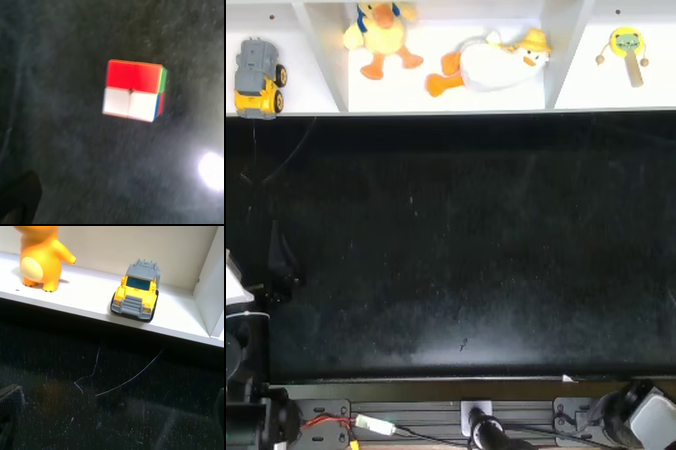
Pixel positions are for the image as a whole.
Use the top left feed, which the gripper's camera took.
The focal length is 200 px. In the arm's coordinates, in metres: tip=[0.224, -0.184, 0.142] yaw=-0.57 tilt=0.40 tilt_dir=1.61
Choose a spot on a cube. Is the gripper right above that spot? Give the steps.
Cube: pixel (134, 90)
Going straight down, the gripper lands at: (168, 121)
Gap right in the picture ≈ -0.029 m
Gap up in the picture ≈ 0.036 m
Picture right, in the arm's axes = (cos(yaw), sin(yaw)) = (cos(-0.57), sin(-0.57)) = (0.842, -0.540)
Picture up, in the arm's axes = (-sin(yaw), cos(yaw)) = (0.540, 0.842)
Move = gap right * picture right + gap up * picture up = -0.029 * (0.842, -0.540) + 0.036 * (0.540, 0.842) = (-0.005, 0.046) m
Goal = tip + move = (0.224, -0.184) + (-0.005, 0.046) = (0.219, -0.138) m
Distance to move = sqrt((-0.005)^2 + 0.046^2) = 0.046 m
Lined up (within 0.02 m)? 0.046 >= 0.02, so no
